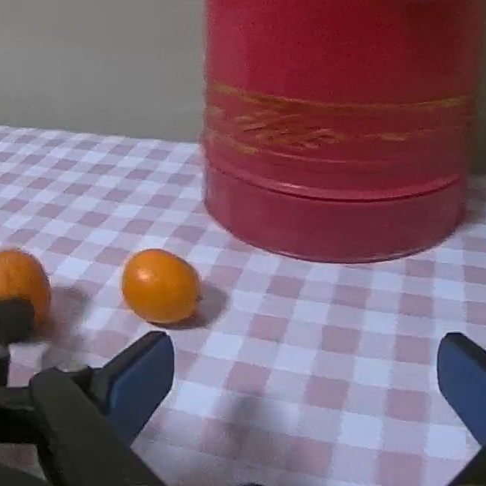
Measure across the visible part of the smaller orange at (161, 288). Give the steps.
Physical size ≈ 3.4 cm
Edges: (120, 278), (201, 298)
Apparent size = sqrt((201 - 120)^2 + (298 - 278)^2) = 83 px
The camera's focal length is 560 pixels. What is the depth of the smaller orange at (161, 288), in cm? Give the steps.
Distance = focal length * physical size / apparent size = 560 * 3.4 / 83 = 22.9 cm
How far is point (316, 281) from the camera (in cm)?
25.3
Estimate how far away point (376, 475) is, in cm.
16.0
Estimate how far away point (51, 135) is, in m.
0.40
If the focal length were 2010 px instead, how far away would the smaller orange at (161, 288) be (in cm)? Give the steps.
Distance = focal length * physical size / apparent size = 2010 * 3.4 / 83 = 82.3 cm
